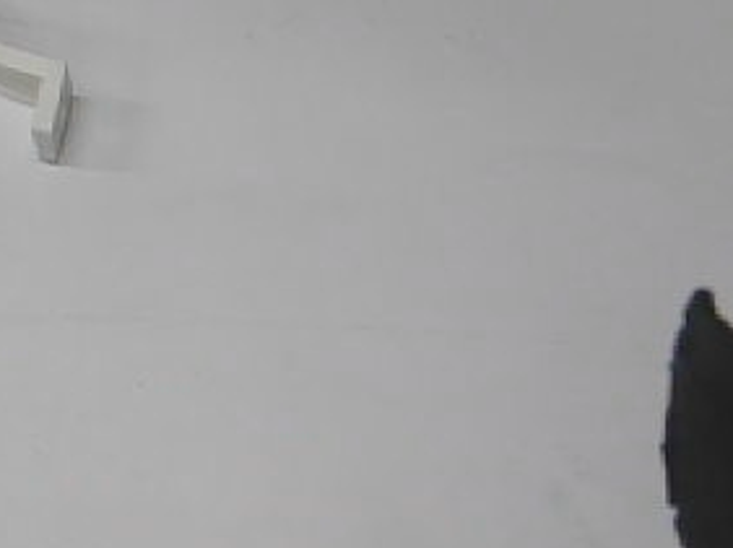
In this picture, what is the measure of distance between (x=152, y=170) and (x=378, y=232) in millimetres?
63

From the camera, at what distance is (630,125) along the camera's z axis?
1.183ft

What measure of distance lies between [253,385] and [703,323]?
22.2cm

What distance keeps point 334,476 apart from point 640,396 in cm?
8.0

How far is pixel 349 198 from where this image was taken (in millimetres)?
344

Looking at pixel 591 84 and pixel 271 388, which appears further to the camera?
pixel 591 84

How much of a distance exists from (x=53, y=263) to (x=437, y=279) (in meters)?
0.10

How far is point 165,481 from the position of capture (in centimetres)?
31.4

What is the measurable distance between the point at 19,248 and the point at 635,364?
0.16 m

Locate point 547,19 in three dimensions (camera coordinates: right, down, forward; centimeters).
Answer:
(5.2, -7.3, 36.9)

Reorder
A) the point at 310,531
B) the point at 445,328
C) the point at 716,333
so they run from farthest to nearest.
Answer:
the point at 445,328 > the point at 310,531 > the point at 716,333

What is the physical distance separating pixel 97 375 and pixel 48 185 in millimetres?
54

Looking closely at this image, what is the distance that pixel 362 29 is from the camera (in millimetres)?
361

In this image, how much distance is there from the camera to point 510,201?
1.145 feet

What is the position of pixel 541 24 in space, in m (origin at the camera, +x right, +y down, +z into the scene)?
(0.050, -0.072, 0.368)

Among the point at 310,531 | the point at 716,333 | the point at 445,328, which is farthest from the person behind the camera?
the point at 445,328

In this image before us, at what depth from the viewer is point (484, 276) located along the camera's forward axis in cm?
34.1

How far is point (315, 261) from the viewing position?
0.34 meters

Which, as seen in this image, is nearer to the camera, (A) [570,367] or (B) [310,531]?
(B) [310,531]

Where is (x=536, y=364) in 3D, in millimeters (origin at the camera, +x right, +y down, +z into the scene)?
(43, 23, 335)

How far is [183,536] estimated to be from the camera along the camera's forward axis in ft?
1.02

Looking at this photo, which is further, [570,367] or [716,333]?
[570,367]

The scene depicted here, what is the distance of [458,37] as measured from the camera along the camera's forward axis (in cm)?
36.4
